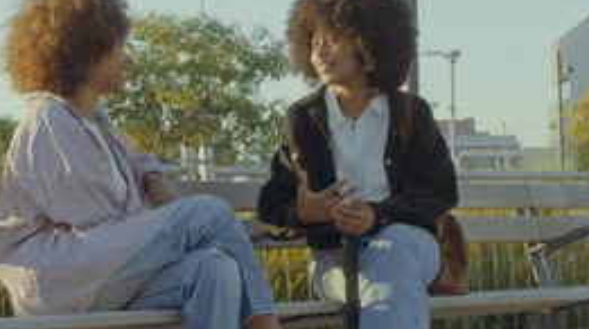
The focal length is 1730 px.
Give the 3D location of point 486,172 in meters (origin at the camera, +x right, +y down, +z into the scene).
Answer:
(0.94, 0.04, 8.56)

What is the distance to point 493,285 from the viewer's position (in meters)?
8.99

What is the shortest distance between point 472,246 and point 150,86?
111 feet

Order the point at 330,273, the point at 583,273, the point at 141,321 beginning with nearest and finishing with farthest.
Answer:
the point at 141,321 < the point at 330,273 < the point at 583,273

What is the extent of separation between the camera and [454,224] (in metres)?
6.00

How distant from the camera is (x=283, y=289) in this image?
773cm

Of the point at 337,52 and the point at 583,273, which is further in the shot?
the point at 583,273

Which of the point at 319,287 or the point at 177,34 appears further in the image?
the point at 177,34

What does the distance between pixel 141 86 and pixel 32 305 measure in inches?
1472

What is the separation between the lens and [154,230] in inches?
200

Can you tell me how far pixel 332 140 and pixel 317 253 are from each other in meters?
0.39

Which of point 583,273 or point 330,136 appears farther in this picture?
point 583,273

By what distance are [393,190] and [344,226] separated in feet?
1.20

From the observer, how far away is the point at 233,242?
16.9 ft

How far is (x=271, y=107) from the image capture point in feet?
146

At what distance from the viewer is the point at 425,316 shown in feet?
18.5

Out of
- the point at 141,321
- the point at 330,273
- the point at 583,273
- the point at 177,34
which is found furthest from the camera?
the point at 177,34

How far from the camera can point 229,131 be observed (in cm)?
4315

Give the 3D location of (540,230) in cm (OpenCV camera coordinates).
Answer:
(103, 28, 727)

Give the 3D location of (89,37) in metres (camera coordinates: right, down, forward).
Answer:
(-0.65, -0.40, 5.47)

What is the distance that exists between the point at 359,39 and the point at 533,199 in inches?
63.4

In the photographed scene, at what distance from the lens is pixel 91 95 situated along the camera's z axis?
5.50m

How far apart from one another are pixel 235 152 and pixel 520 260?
33761mm
